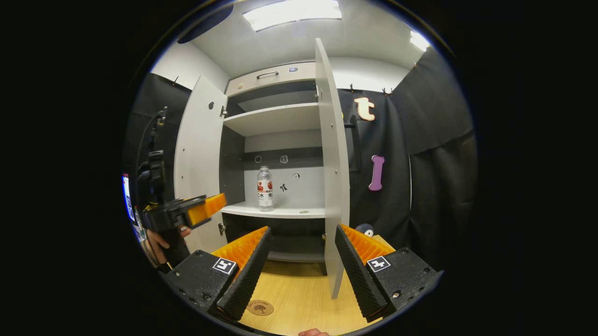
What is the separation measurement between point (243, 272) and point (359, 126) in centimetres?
114.4

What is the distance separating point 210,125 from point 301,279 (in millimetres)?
872

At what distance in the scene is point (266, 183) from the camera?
0.623 metres

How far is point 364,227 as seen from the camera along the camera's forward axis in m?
0.517

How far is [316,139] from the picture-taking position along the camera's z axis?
0.776 m

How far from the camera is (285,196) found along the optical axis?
0.811 metres

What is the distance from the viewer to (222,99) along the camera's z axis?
0.549 m

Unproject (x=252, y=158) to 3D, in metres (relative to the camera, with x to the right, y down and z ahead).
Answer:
(-0.293, -0.149, 0.854)

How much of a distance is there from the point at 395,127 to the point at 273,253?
1.323m

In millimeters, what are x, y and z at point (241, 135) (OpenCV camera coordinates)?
(-370, -322, 814)

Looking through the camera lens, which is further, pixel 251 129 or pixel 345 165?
pixel 251 129

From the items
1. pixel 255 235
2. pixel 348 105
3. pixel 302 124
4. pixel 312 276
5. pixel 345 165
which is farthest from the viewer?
pixel 348 105

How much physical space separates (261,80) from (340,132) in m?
0.640

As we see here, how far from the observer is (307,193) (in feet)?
2.580

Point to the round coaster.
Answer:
(260, 308)

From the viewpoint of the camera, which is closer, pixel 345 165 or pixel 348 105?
pixel 345 165

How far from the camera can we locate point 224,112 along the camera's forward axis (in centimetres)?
58.8

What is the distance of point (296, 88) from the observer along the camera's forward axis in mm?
562

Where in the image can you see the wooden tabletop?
(299, 298)

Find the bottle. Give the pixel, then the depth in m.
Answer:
(265,188), 0.618 m
